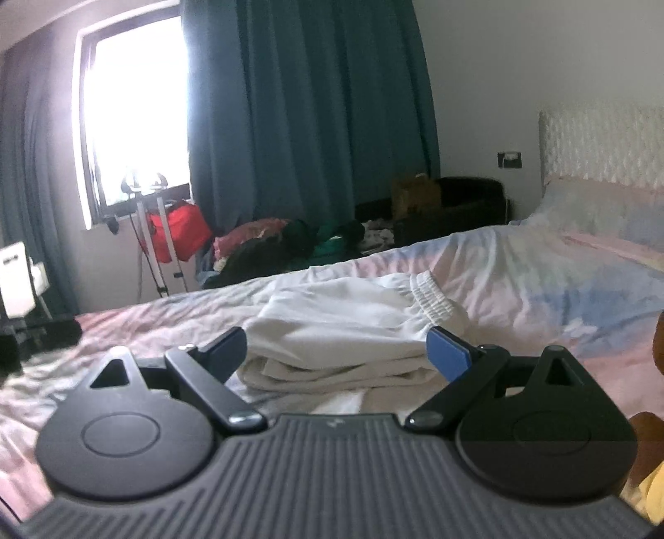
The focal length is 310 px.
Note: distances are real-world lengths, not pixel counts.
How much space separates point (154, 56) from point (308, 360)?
2079 mm

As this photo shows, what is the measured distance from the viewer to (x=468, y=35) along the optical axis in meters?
1.24

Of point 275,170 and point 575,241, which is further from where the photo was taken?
point 275,170

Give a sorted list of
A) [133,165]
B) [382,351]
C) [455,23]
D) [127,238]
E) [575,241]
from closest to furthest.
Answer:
[382,351], [575,241], [133,165], [455,23], [127,238]

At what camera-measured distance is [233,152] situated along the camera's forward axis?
5.189 feet

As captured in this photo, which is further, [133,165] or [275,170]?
[275,170]

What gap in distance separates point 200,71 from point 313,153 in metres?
0.86

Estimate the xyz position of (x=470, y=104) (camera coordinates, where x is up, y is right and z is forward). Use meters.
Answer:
(0.861, 0.739, 1.448)

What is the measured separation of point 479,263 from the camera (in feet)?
2.36

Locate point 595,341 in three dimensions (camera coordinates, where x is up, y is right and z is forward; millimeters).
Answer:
(-132, 418, 357)

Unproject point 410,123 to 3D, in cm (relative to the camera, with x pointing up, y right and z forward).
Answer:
(86.7, 46.2, 180.1)

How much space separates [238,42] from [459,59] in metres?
1.28

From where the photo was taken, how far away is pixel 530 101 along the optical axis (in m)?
1.03

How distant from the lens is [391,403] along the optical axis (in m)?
0.36

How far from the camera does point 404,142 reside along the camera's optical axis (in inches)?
71.75

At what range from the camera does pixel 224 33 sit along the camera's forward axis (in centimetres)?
138.7

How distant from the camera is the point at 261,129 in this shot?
160.3 cm

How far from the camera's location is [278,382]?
1.384ft

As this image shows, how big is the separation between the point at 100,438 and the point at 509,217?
1.65 metres

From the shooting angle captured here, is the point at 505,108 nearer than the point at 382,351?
No

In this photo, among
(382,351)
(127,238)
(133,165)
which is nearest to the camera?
(382,351)

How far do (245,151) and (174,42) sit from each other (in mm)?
967

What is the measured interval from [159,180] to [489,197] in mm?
1663
